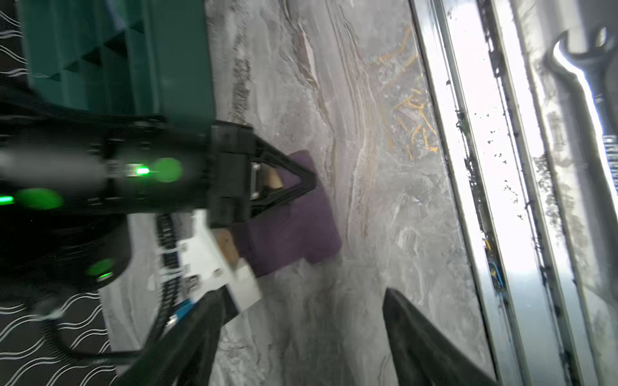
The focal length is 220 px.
remaining fingertip advance to the green divided tray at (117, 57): 10.2 in
forward distance from fingertips along the tool axis to the purple fabric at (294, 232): 5.5 in
jaw alignment to the green divided tray: Left 9.4 in, up 3.8 in
TCP lateral offset to the purple fabric: Left 0.3 in
